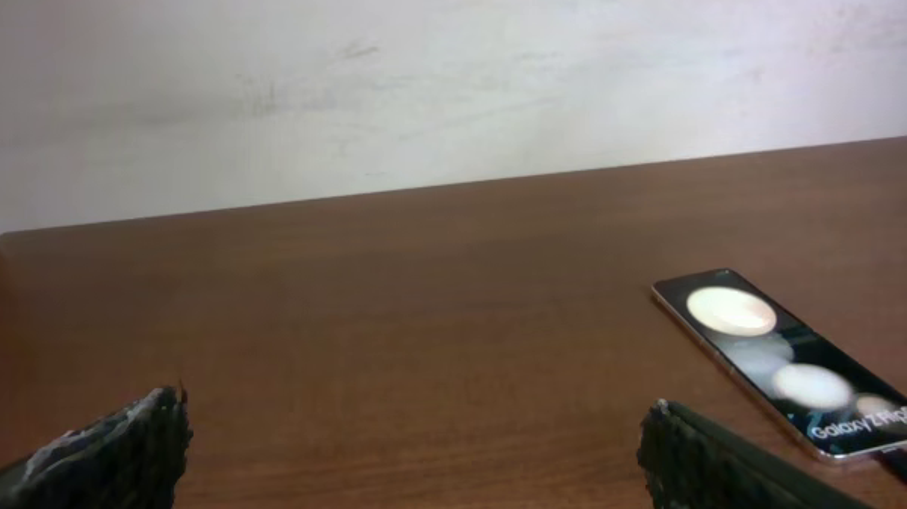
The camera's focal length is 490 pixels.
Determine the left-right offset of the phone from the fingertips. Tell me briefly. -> Probably 23.8 centimetres to the right.
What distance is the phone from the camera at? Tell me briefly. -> Looks like 28.0 centimetres.
